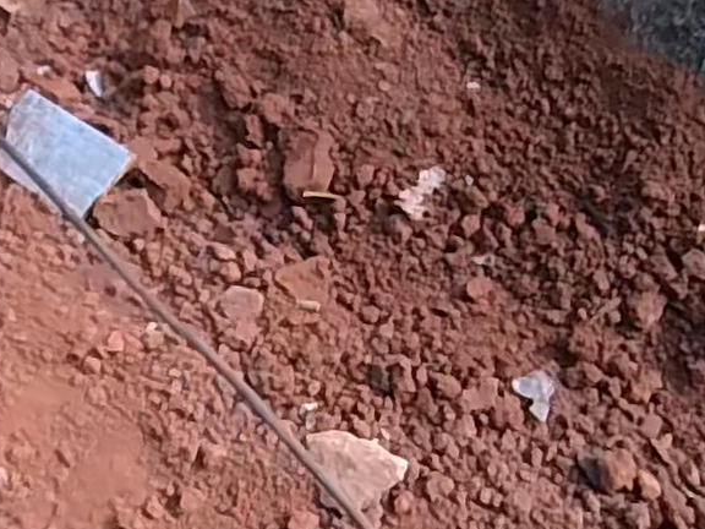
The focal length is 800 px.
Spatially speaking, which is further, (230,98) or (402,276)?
(230,98)

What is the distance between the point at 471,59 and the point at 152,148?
391mm

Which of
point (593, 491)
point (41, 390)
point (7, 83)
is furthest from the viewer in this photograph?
point (7, 83)

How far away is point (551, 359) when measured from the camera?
0.783m

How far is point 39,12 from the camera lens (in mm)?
1142

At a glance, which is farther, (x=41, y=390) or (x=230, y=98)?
(x=230, y=98)

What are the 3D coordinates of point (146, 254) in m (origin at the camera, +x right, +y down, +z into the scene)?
(-0.220, -0.013, 0.898)

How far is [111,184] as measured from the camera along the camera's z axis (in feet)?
3.050

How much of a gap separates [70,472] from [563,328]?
18.84 inches

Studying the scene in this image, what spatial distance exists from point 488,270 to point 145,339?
35.9 cm

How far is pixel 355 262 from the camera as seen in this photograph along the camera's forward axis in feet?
2.865

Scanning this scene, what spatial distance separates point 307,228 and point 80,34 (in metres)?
0.479

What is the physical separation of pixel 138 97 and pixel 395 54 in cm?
32.3

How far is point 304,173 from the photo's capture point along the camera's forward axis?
0.883 meters

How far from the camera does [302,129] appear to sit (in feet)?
2.970

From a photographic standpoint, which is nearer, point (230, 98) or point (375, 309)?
point (375, 309)

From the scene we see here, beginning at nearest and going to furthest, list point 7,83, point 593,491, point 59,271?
1. point 593,491
2. point 59,271
3. point 7,83

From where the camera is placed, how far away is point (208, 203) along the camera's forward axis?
92.4cm

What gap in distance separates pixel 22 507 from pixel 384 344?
0.342 m

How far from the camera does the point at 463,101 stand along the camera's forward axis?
906mm

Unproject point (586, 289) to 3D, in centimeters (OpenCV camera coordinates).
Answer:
(24.1, 2.5, 80.0)

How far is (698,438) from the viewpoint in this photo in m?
0.746

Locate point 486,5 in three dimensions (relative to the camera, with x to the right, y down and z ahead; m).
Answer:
(0.163, -0.314, 0.939)
